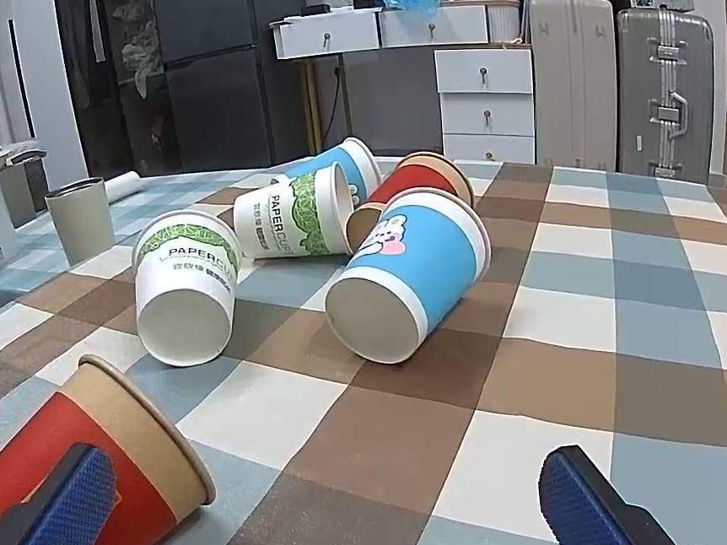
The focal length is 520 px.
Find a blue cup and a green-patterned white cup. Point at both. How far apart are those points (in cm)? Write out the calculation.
Blue cup: at (427, 252), depth: about 27.2 cm
Green-patterned white cup: at (295, 218), depth: about 40.2 cm
Gap across the image: about 8.7 cm
Depth gap = 40.2 - 27.2 = 13.0 cm
Distance = sqrt(gap across the image^2 + depth gap^2) = sqrt(8.7^2 + 13.0^2) = 15.6 cm
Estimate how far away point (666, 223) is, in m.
0.427
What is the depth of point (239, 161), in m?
2.683
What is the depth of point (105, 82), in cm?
282.1
